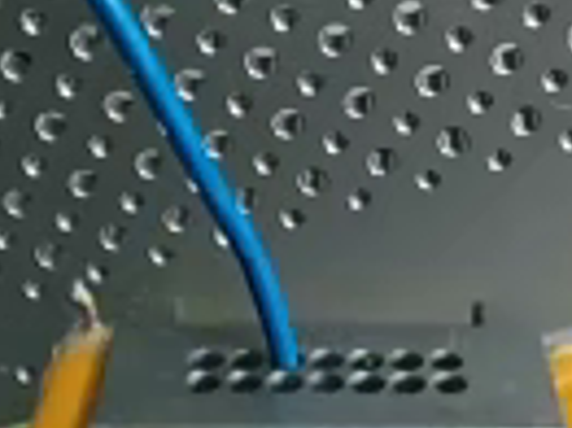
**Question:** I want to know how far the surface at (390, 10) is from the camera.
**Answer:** 0.321 m

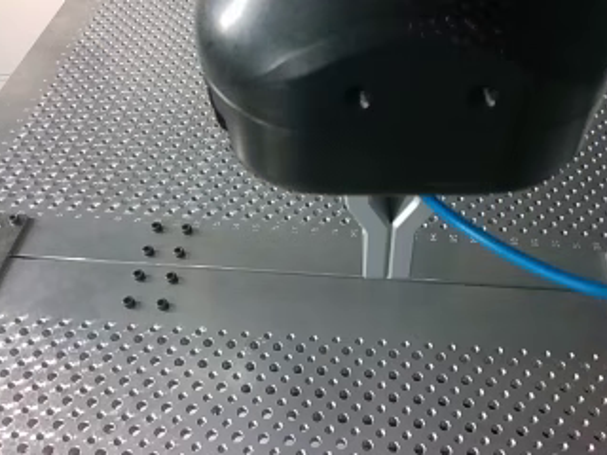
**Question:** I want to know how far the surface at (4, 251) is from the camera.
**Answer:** 0.579 m

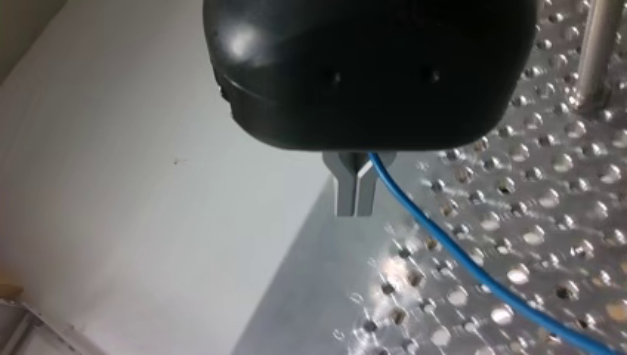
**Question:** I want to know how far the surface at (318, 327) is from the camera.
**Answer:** 0.227 m

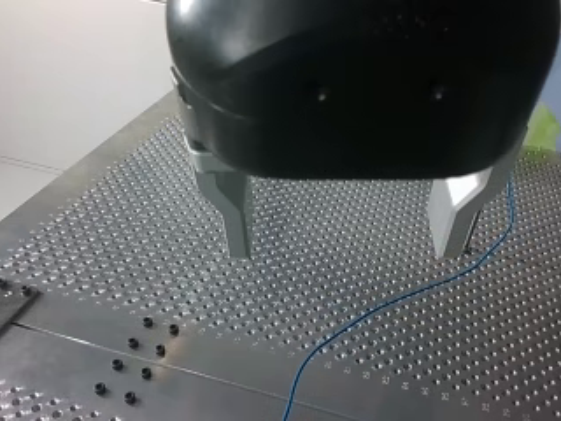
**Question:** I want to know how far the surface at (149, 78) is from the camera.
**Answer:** 1.750 m

